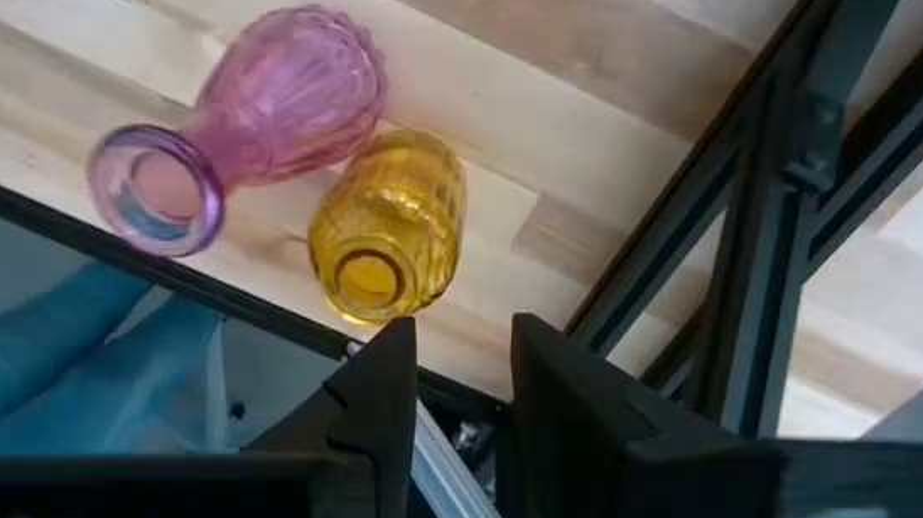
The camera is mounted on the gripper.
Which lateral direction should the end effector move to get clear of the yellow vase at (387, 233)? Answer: right
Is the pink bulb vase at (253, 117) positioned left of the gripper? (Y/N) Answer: Y
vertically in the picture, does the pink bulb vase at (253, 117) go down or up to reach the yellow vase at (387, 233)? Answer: down
